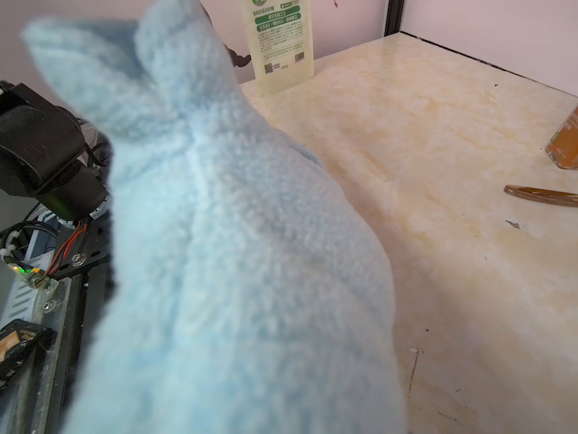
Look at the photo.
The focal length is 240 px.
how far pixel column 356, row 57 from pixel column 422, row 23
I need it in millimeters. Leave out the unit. 215
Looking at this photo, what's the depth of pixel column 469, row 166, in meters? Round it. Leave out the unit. 0.32
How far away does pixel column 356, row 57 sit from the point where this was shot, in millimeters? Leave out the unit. 569
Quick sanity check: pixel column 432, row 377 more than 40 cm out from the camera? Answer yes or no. no
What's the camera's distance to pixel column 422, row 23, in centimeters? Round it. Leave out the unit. 60
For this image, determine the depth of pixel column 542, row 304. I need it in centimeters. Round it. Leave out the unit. 21
